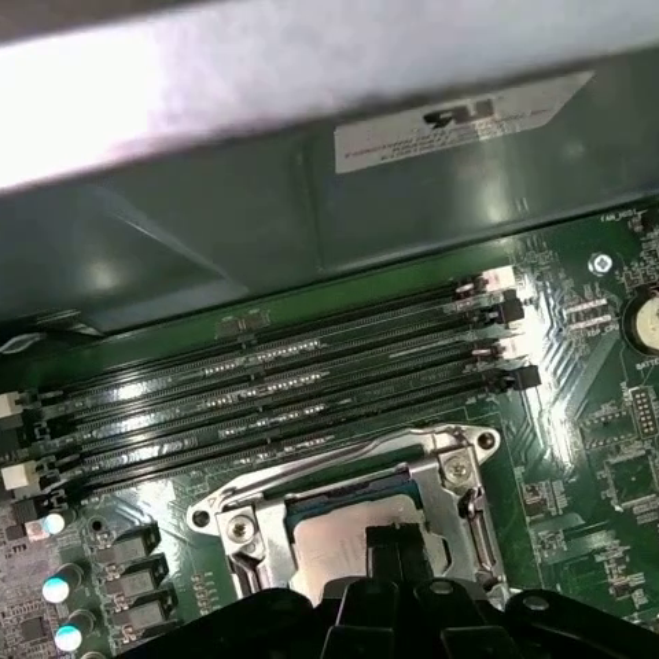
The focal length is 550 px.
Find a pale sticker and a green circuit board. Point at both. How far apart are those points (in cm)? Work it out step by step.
Pale sticker: at (438, 126), depth ≈ 6.6 cm
Green circuit board: at (628, 433), depth ≈ 18.1 cm
Offset in the image plane ≈ 9.8 cm
Depth offset = 18.1 − 6.6 = 11.5 cm
Straight-line distance = √(offset in the image plane² + depth offset²) = √(9.8² + 11.5²) = 15.1 cm
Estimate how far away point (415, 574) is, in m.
0.123
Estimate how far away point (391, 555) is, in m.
0.137
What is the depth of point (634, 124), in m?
0.088
